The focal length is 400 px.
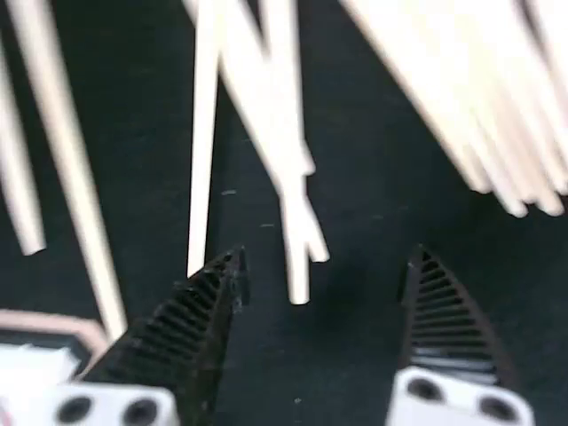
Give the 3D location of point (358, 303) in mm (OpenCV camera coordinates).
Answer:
(32, 38, 162)

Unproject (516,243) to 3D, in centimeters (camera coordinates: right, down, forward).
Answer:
(8.9, 1.4, 15.1)

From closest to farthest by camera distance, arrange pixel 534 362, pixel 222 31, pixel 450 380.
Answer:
pixel 450 380
pixel 222 31
pixel 534 362

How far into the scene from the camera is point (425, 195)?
142 mm

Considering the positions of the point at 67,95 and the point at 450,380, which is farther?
the point at 67,95

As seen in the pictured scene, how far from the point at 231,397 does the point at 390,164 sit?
127 mm

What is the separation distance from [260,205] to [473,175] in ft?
0.24

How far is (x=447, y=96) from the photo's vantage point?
0.13 m

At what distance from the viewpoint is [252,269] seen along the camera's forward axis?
154 millimetres

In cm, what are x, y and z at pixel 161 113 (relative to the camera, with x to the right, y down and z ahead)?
(-3.7, -3.0, 12.8)

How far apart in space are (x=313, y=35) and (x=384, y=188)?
5.6 centimetres

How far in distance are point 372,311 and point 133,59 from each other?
0.13m

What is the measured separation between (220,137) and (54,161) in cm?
5.6

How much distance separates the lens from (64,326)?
0.16m

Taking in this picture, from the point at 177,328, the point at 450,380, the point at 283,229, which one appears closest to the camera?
the point at 450,380

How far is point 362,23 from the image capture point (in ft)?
0.39

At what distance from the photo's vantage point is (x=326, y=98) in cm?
12.6

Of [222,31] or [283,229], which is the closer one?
[222,31]

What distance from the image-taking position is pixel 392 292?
16.0cm

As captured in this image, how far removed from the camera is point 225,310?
11.0 centimetres

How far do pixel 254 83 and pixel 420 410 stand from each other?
96 millimetres

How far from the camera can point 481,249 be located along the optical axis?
5.98 inches
